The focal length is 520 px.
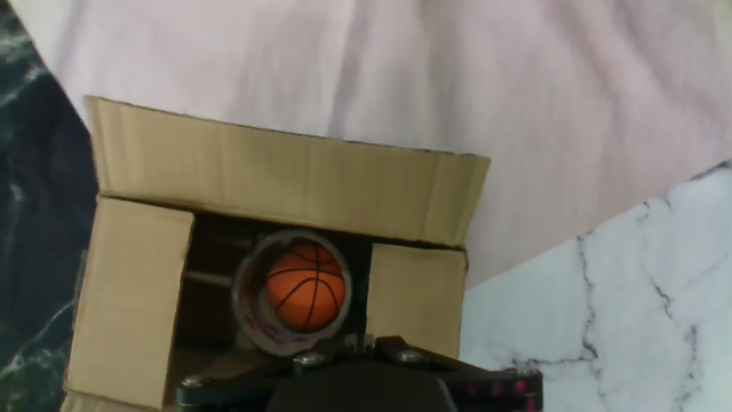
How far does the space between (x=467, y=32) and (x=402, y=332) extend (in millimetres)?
257

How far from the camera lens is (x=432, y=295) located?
11.41 inches

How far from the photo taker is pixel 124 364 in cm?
27.4

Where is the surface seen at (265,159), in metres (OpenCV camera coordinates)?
(-0.052, -0.021, 0.259)

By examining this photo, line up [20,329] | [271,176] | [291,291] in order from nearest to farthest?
[271,176] < [291,291] < [20,329]

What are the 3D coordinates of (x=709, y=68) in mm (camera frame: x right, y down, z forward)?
(278, -109, 423)

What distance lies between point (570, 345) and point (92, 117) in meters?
0.373

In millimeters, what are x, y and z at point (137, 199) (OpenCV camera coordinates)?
(-125, -1, 280)

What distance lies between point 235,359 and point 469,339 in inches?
7.20

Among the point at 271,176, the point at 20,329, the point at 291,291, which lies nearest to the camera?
the point at 271,176

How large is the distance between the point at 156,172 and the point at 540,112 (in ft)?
0.980

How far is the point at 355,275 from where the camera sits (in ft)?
1.189

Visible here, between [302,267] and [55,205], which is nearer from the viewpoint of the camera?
[302,267]

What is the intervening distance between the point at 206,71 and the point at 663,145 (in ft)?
1.236

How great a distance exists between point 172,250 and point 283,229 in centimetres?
10.0

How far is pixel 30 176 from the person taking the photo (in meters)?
0.419

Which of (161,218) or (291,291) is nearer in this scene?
(161,218)

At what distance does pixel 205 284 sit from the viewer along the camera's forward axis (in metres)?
0.408

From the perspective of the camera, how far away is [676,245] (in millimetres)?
419

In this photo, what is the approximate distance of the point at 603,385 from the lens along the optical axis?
0.416 meters

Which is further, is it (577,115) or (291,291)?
(577,115)

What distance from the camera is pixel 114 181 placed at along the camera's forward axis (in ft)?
0.902

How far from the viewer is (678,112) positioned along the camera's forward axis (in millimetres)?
422
